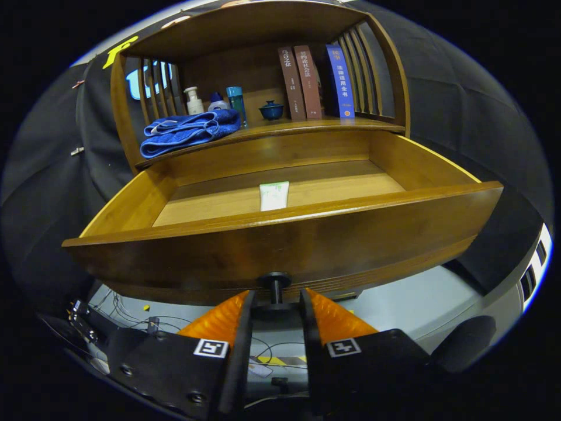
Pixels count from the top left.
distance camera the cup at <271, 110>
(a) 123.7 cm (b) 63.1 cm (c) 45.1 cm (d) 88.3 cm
(c)

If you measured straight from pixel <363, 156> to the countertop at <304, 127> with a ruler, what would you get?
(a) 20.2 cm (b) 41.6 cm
(a)

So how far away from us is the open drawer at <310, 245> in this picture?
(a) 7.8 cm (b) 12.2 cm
(b)

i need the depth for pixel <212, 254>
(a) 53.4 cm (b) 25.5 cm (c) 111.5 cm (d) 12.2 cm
(d)

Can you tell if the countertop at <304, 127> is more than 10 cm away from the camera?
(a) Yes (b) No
(a)

